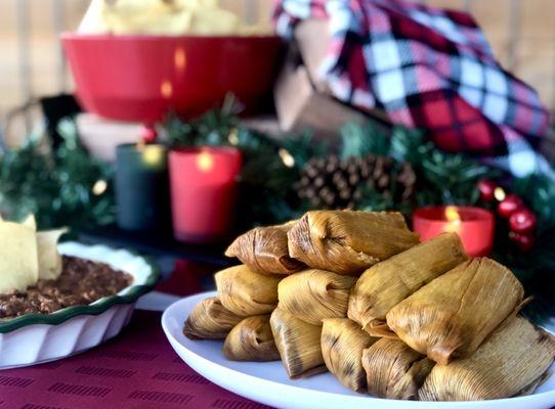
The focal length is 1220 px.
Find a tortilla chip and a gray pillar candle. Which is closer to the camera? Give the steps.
Tortilla chip: at (49, 254), depth ~ 106.5 cm
Gray pillar candle: at (141, 187), depth ~ 134.9 cm
Comparison: 106.5 < 134.9
Closer: tortilla chip
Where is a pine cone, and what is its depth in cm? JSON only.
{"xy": [353, 180], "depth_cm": 125.3}
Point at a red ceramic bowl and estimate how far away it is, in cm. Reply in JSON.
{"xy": [168, 72], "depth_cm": 141.4}
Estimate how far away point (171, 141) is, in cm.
141.4
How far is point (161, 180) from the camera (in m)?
1.357
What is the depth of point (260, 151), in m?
1.372
